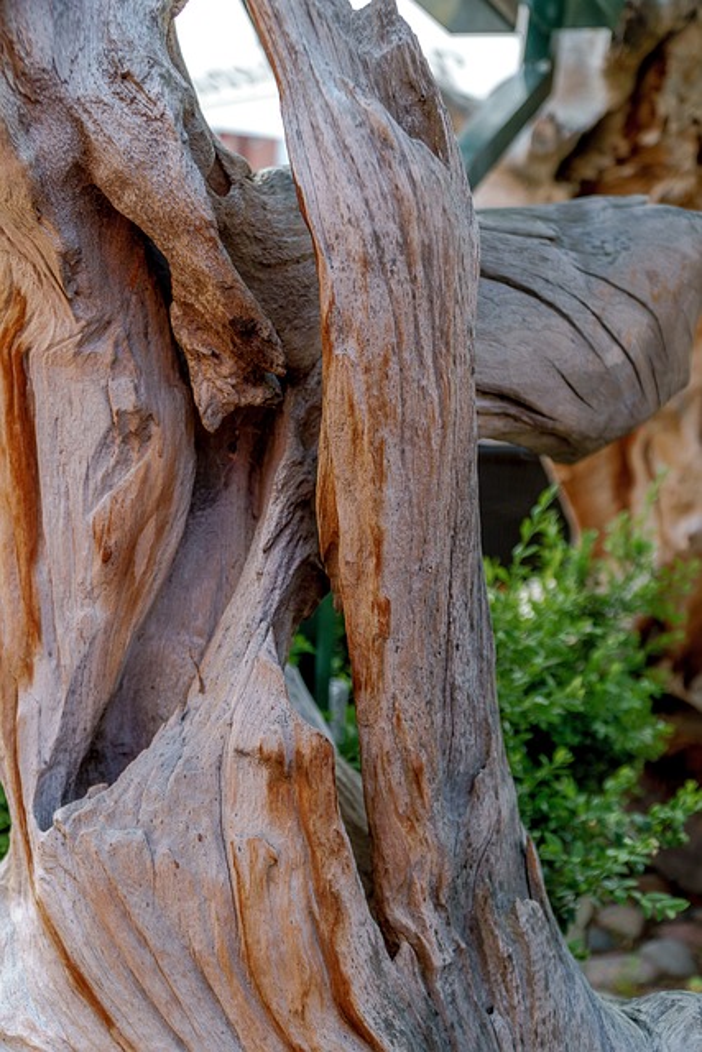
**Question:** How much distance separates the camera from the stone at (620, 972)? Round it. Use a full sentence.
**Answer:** The range from the camera to the stone at (620, 972) is 2.7 m.

